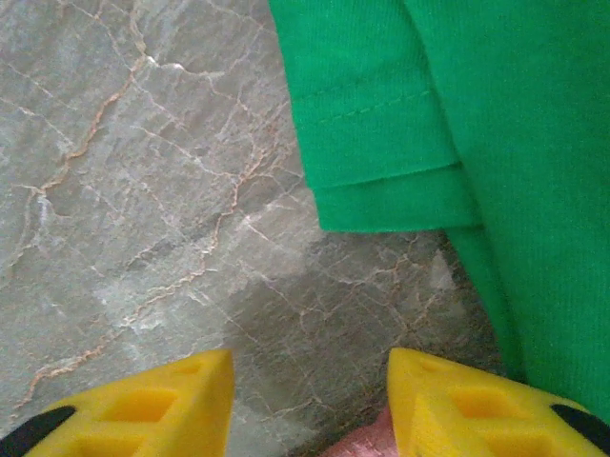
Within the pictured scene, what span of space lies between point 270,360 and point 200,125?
0.07 m

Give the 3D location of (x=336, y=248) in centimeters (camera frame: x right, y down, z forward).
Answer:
(0.7, 0.6, 9.6)

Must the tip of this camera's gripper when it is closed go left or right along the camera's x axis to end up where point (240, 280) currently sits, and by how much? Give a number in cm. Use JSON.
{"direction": "left", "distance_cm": 1.9}

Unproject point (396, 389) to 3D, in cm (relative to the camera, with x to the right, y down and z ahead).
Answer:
(1.9, 3.5, 7.9)

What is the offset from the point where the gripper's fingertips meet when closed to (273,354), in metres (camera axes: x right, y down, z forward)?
(-0.010, 0.000, 0.007)

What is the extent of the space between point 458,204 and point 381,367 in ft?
0.16

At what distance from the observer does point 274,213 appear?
0.10 m

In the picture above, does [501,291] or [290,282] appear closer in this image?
[501,291]

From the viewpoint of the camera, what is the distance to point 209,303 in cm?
10.3

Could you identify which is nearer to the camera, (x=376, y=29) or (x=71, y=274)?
(x=376, y=29)

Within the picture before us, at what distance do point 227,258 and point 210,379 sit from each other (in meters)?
0.04

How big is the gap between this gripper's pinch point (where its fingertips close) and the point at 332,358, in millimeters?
7

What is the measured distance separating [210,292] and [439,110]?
0.242ft

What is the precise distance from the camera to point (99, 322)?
0.11 meters

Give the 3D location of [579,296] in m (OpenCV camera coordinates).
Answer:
(0.043, 0.011, 0.059)

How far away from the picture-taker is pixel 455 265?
0.09m

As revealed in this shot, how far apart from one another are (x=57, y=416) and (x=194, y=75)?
0.08 m

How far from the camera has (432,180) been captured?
73 mm

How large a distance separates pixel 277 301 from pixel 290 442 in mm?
39

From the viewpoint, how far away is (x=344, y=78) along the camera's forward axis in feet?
0.24

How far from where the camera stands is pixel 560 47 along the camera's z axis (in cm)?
5.3

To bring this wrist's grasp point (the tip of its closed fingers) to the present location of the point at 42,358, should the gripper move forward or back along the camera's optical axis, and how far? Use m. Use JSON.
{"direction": "forward", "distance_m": 0.021}

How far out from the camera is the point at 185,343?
105 millimetres

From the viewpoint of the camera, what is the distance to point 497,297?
76mm
